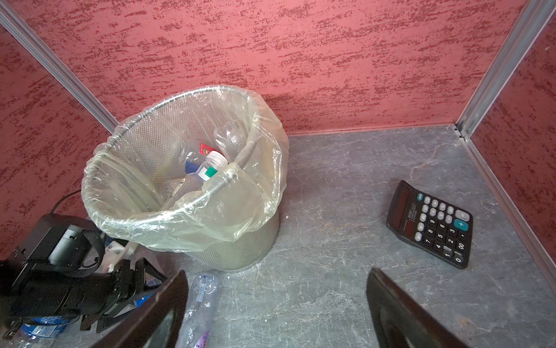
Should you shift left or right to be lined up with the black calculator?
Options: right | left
right
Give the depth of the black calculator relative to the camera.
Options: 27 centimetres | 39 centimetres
39 centimetres
